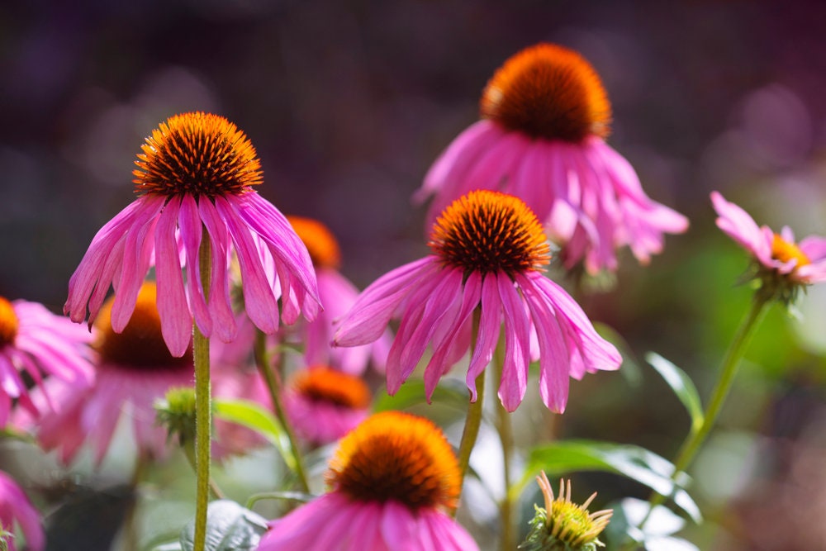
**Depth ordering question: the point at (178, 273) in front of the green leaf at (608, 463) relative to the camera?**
yes

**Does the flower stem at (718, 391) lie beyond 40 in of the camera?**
no

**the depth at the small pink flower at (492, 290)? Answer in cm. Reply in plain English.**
The camera is separated from the small pink flower at (492, 290) by 33.0 cm.

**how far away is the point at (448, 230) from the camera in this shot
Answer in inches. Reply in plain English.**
In this image, the depth of the point at (448, 230) is roughly 13.4 in.

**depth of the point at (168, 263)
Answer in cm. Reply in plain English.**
The camera sees the point at (168, 263) at a depth of 30.4 cm.

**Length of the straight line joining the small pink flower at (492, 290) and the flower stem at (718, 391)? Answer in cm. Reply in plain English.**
The vector from the small pink flower at (492, 290) to the flower stem at (718, 391) has a length of 7.7 cm.

